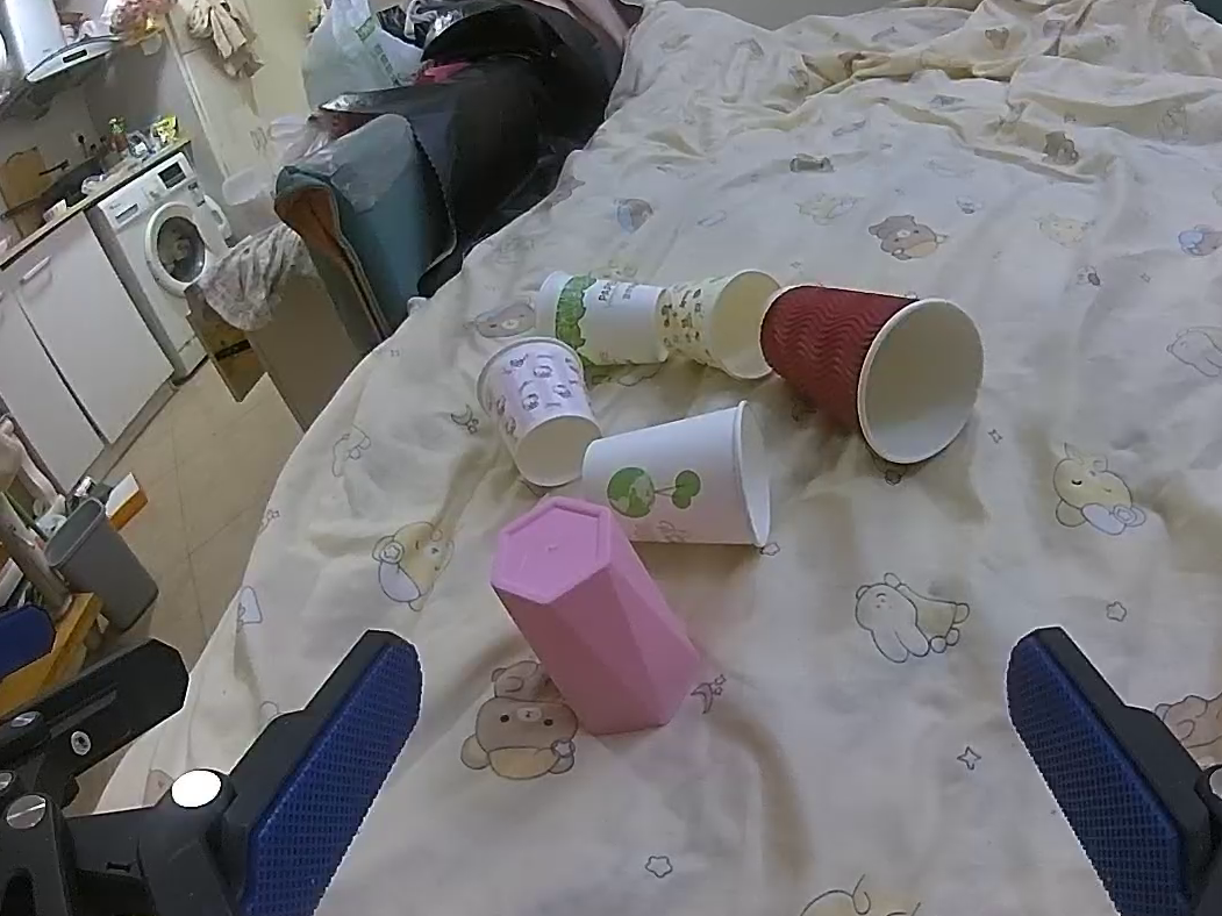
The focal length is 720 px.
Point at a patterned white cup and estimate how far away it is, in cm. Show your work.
Position in the image: (531, 386)
Edge pixels: (503, 434), (585, 384)
Size in the image = sqrt((585 - 503)^2 + (434 - 384)^2) = 96 px
True size ≈ 5.7 cm
Depth = focal length * true size / size in the image = 720 * 5.7 / 96 = 42.8 cm
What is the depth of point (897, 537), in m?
0.34
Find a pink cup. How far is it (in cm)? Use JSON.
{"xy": [570, 580], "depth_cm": 24.7}
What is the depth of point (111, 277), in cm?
189.7
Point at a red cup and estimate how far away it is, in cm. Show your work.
Position in the image: (887, 365)
Edge pixels: (862, 435), (878, 293)
Size in the image = sqrt((878 - 862)^2 + (435 - 293)^2) = 143 px
True size ≈ 7.4 cm
Depth = focal length * true size / size in the image = 720 * 7.4 / 143 = 37.3 cm
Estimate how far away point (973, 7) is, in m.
1.10
